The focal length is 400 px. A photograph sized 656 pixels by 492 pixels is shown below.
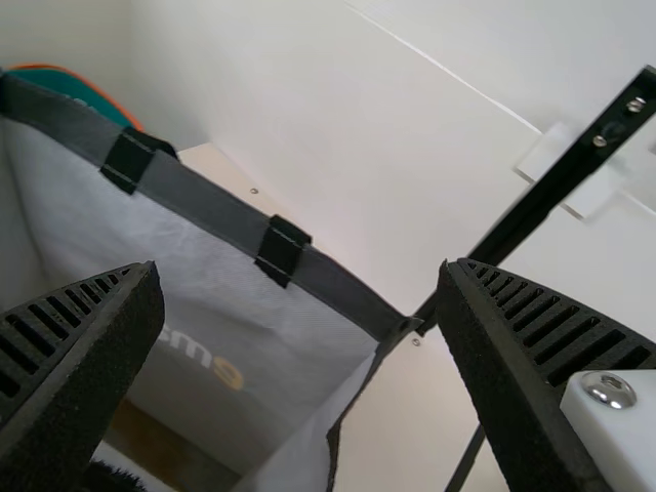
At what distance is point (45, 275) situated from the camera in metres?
0.333

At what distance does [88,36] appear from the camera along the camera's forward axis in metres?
0.843

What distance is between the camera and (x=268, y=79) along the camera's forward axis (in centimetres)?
71.0

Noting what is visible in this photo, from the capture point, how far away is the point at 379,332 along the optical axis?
22.9 centimetres

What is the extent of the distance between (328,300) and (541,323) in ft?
0.534

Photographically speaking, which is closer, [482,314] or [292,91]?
[482,314]

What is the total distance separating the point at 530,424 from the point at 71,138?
0.270m

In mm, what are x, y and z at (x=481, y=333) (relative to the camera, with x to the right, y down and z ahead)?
(32, 19, 85)

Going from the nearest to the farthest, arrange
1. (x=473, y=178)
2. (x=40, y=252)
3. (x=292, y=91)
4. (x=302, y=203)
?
(x=40, y=252) < (x=473, y=178) < (x=292, y=91) < (x=302, y=203)

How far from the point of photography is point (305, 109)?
687 millimetres

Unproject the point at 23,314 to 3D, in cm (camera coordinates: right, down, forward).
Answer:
(-6.3, 1.4, 8.2)

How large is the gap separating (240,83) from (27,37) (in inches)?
16.79

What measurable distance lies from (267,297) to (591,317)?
199mm

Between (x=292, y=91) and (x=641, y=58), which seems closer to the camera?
(x=641, y=58)

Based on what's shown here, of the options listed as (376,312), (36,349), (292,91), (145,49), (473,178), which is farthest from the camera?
(145,49)

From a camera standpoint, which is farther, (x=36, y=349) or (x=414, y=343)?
(x=414, y=343)

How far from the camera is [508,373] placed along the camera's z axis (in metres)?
0.073

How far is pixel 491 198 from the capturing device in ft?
1.810

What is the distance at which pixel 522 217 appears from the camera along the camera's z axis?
53.0 centimetres

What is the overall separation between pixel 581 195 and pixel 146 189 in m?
0.470

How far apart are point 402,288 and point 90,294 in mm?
655

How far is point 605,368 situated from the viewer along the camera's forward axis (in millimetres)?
70

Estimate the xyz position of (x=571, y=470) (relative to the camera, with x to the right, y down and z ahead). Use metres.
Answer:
(0.033, 0.031, 0.055)
